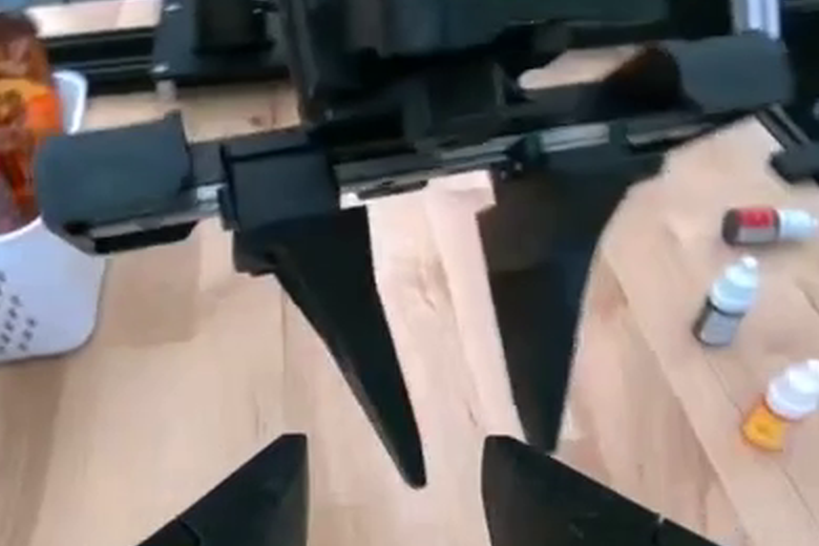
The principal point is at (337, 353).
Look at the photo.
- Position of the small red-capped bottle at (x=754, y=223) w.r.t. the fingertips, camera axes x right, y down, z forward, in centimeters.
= (22.2, -9.1, 26.5)
